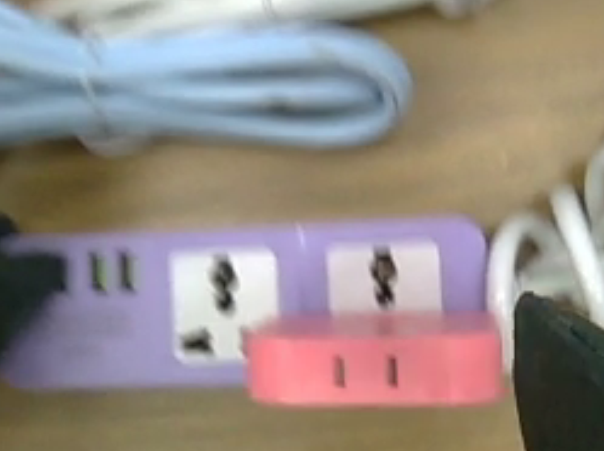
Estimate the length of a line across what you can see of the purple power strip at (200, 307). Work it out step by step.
True size ≈ 13.8 cm
Opposite edges: (42, 315), (483, 294)
Size in the image = √((483 - 42)² + (315 - 294)²) = 441 px
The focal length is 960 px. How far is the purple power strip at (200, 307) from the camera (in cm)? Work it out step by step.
Distance from the camera = focal length · true size / size in the image = 960 · 13.8 / 441 = 30.0 cm
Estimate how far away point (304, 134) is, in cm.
29.6
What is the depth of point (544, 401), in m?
0.13
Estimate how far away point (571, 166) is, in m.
0.31
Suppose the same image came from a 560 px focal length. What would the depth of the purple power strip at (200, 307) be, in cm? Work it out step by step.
Distance from the camera = focal length · true size / size in the image = 560 · 13.8 / 441 = 17.5 cm
